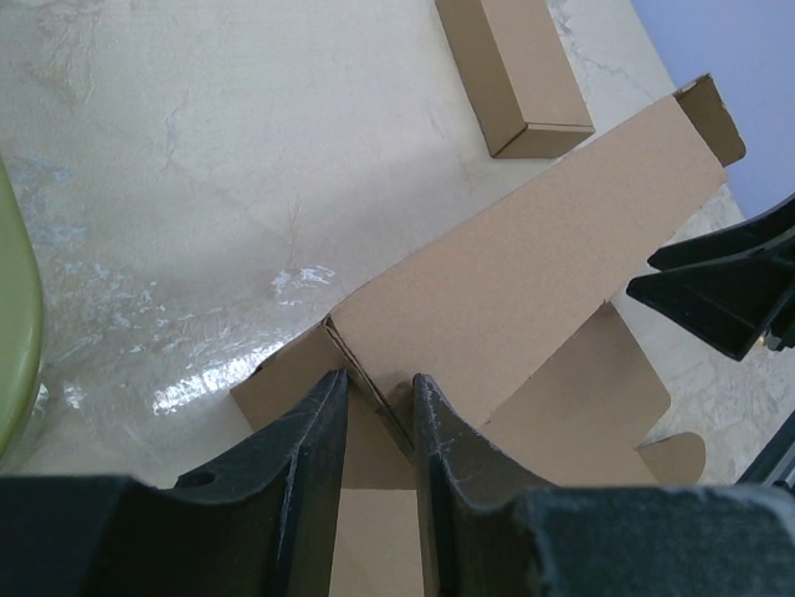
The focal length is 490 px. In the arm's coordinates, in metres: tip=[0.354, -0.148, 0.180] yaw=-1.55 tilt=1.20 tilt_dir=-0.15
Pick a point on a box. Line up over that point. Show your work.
Box: pixel (519, 83)
Spot straight below the gripper: (378, 382)
Offset right in the image ≈ 0.182 m
Offset up in the image ≈ 0.294 m
Image right, in the arm's axes = (cos(yaw), sin(yaw)) = (cos(-1.55), sin(-1.55)) = (0.021, -1.000)
Image up, in the arm's axes = (-sin(yaw), cos(yaw)) = (1.000, 0.021)
Move = offset right × image right + offset up × image up = 0.182 × (0.021, -1.000) + 0.294 × (1.000, 0.021) = (0.298, -0.176) m
Goal = tip + move = (0.354, -0.148) + (0.298, -0.176) = (0.652, -0.324) m
Length of the move = √(0.298² + (-0.176)²) = 0.346 m
Already lined up (within 0.02 m)? 0.346 ≥ 0.02, so no
